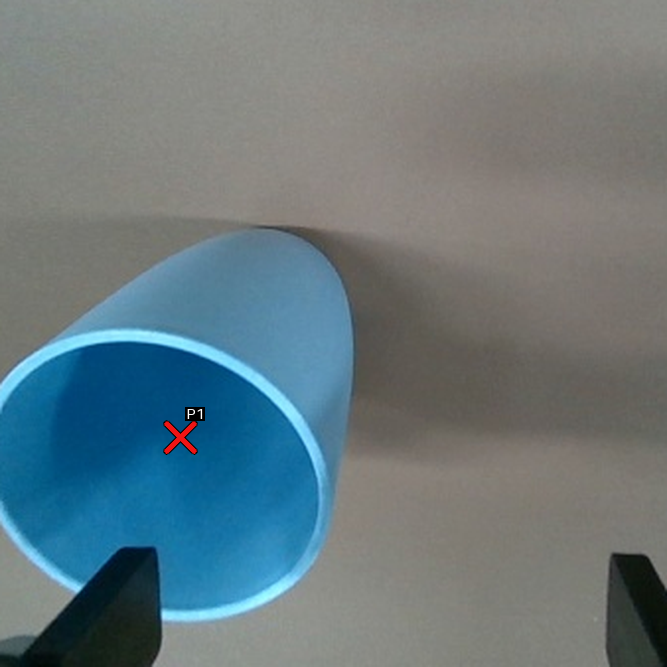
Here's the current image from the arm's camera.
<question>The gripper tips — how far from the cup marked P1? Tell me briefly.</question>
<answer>Looks like 9.6 cm.</answer>
